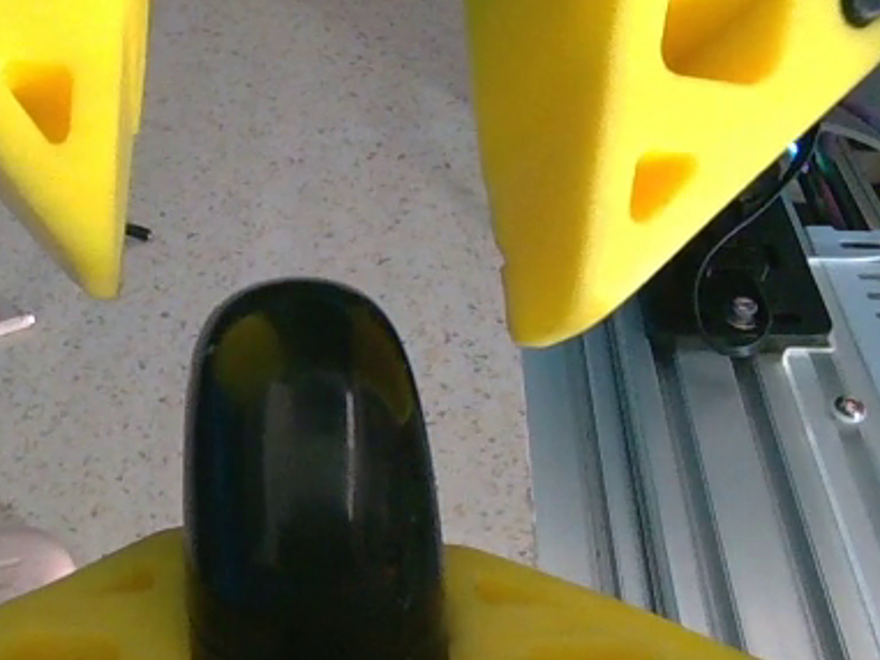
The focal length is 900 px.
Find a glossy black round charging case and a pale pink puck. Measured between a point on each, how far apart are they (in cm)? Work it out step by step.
Glossy black round charging case: at (312, 497), depth ≈ 6.2 cm
Pale pink puck: at (5, 578), depth ≈ 29.1 cm
Gap in the image plane ≈ 13.2 cm
Depth gap = 29.1 − 6.2 = 22.9 cm
Distance = √(gap in the image plane² + depth gap²) = √(13.2² + 22.9²) = 26.4 cm
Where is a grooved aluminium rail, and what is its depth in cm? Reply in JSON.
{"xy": [821, 474], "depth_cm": 31.6}
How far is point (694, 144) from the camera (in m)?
0.073
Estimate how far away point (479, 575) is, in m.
0.078
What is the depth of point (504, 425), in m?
0.341
